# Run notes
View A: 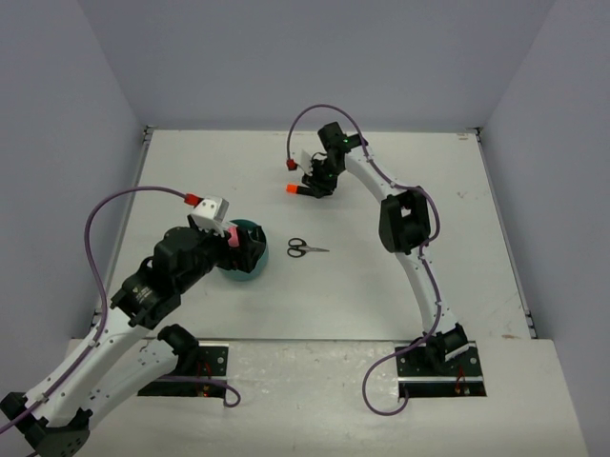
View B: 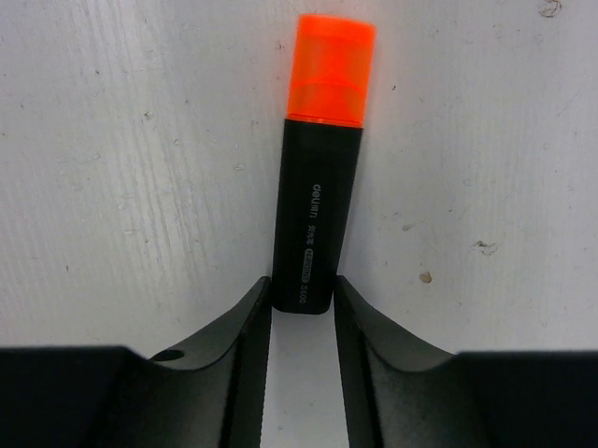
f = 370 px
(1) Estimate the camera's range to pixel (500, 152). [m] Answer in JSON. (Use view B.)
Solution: {"estimate_m": 0.141}
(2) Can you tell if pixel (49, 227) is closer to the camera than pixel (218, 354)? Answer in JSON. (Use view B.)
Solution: {"estimate": false}
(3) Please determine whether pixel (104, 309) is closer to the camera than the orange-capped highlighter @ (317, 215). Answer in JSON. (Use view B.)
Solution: {"estimate": false}
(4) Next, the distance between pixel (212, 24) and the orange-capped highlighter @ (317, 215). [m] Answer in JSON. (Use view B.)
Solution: {"estimate_m": 0.074}
